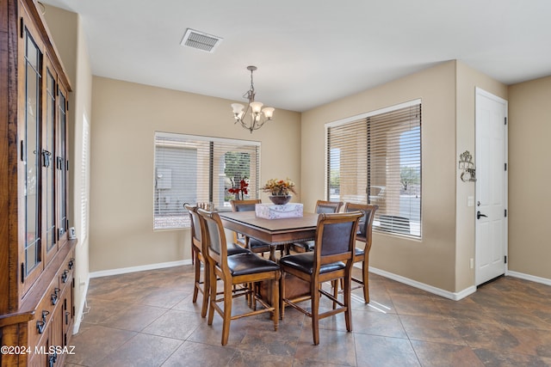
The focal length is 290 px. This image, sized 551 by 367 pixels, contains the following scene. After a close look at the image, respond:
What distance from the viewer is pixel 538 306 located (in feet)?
10.1

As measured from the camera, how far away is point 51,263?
1647mm

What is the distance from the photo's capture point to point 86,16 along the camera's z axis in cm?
256

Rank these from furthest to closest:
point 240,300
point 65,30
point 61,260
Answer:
point 240,300 > point 65,30 > point 61,260

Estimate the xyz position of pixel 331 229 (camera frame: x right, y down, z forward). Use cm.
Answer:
(46, 38, 233)

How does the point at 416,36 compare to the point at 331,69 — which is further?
the point at 331,69

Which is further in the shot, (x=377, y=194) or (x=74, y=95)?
(x=377, y=194)

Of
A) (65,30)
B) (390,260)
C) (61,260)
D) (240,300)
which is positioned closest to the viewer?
(61,260)

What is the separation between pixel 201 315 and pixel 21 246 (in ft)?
6.47

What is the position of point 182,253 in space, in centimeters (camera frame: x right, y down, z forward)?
(-147, 112, 457)

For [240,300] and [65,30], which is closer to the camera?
[65,30]

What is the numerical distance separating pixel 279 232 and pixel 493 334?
2065 millimetres

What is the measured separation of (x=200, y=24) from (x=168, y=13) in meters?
0.28

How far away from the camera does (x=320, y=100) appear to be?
5.03m

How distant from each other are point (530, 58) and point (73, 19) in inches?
185

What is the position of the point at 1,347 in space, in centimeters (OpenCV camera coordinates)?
(-98, 59, 103)

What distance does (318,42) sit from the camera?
2.97 metres

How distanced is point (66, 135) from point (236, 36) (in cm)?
176

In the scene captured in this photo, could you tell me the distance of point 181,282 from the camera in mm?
3748

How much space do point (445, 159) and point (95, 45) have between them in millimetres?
4102

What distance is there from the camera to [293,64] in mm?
3529

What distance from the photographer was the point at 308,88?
4410 millimetres

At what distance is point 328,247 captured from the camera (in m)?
2.37
